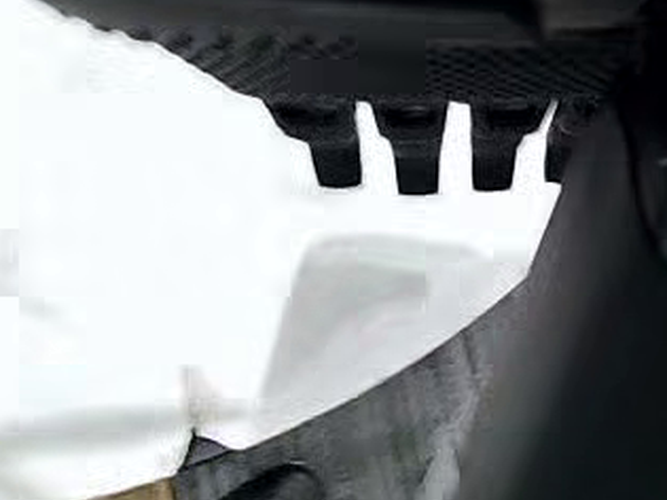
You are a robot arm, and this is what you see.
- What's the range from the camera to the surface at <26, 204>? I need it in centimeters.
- about 26.9 cm
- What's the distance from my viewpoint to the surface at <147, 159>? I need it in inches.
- about 11.0 in
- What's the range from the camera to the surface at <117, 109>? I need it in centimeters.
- about 28.0 cm
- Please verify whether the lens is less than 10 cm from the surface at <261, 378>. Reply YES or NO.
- NO
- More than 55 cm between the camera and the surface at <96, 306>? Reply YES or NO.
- NO
